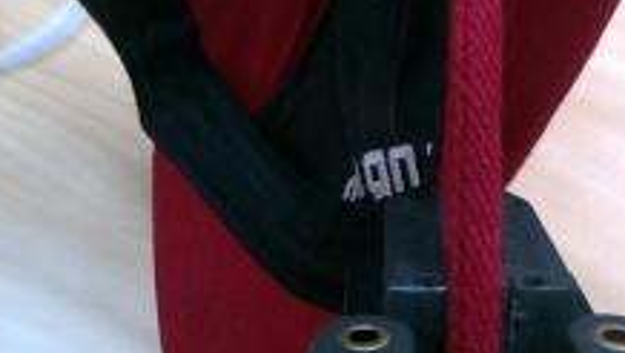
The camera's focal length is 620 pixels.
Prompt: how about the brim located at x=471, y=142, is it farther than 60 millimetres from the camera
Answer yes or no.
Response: yes

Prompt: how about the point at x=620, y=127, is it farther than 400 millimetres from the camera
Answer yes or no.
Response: no

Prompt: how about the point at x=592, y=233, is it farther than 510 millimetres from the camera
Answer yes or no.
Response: no

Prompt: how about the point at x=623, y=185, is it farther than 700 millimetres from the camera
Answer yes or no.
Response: no

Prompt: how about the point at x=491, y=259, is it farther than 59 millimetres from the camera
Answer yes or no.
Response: yes

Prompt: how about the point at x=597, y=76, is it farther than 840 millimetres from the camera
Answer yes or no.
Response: no

